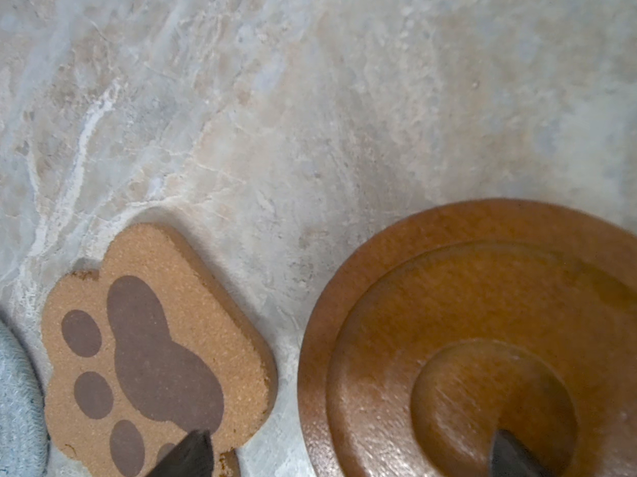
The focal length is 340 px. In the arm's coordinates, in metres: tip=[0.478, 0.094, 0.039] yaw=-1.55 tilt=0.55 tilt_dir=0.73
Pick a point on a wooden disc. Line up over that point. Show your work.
Wooden disc: at (508, 315)
Where the gripper would land: (356, 422)
Offset right in the picture ≈ 0.043 m
Offset up in the picture ≈ 0.035 m
Picture right, in the arm's axes = (cos(yaw), sin(yaw)) = (cos(-1.55), sin(-1.55)) = (0.021, -1.000)
Picture up, in the arm's axes = (-sin(yaw), cos(yaw)) = (1.000, 0.021)
Move = offset right × picture right + offset up × picture up = 0.043 × (0.021, -1.000) + 0.035 × (1.000, 0.021) = (0.036, -0.042) m
Target = tip + move = (0.478, 0.094) + (0.036, -0.042) = (0.514, 0.052) m
Length of the move = √(0.036² + (-0.042)²) = 0.055 m
Lined up before moving (within 0.02 m)? 0.055 ≥ 0.02, so no
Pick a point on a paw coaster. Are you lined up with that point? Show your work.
Paw coaster: at (163, 362)
Where the gripper would land: (356, 422)
Offset right in the picture ≈ -0.080 m
Offset up in the picture ≈ 0.009 m
Picture right, in the arm's axes = (cos(yaw), sin(yaw)) = (cos(-1.55), sin(-1.55)) = (0.021, -1.000)
Picture up, in the arm's axes = (-sin(yaw), cos(yaw)) = (1.000, 0.021)
Move = offset right × picture right + offset up × picture up = -0.080 × (0.021, -1.000) + 0.009 × (1.000, 0.021) = (0.007, 0.080) m
Target = tip + move = (0.478, 0.094) + (0.007, 0.080) = (0.485, 0.174) m
Length of the move = √(0.007² + 0.080²) = 0.080 m
Lined up (within 0.02 m)? 0.080 ≥ 0.02, so no
